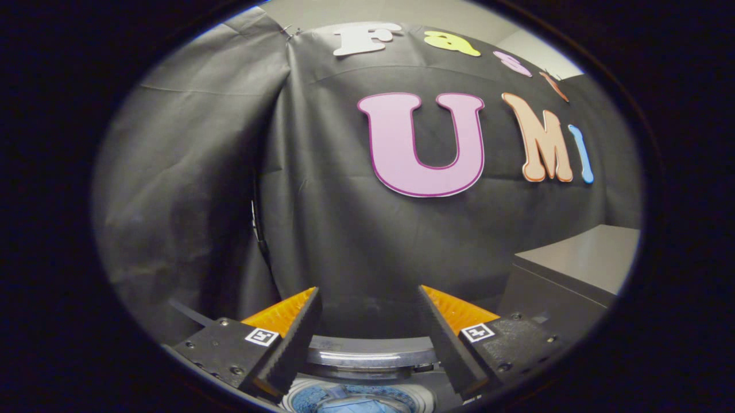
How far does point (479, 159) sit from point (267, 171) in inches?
16.09

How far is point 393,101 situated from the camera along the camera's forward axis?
11.59 inches

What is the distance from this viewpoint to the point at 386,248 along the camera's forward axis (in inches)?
12.65

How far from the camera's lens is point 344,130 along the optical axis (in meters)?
0.317

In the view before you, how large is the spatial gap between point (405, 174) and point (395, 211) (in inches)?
2.94

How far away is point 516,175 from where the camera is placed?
0.964ft

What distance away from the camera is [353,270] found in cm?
32.5

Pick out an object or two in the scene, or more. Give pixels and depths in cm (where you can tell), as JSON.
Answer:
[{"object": "blue clothes", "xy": [347, 406]}, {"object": "thin dark cable", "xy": [259, 234]}, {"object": "dark grey table", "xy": [574, 264]}, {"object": "black cloth wall", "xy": [344, 229], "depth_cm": 32.5}, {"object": "washing machine", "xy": [370, 358]}]

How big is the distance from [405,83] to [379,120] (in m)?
0.130

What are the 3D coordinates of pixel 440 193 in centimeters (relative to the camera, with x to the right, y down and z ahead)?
(11.7, -4.1, 30.8)

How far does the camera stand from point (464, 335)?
0.065m

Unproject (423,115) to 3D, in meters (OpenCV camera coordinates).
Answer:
(0.096, -0.211, 0.297)

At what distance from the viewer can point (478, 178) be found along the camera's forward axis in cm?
30.0

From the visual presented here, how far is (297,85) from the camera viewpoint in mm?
308

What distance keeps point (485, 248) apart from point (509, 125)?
311mm
